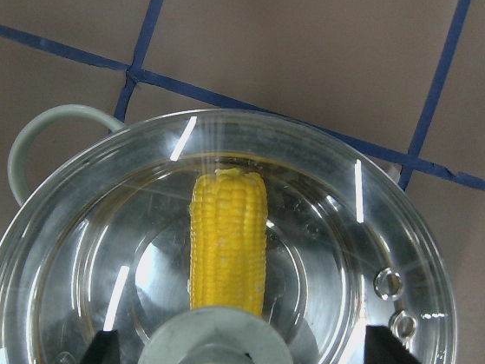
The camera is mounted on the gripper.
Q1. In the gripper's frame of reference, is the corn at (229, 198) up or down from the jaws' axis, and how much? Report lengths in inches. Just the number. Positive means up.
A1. 1.7

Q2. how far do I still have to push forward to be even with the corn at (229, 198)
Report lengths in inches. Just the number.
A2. 3.4

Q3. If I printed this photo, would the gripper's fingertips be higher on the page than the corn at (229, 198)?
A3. no

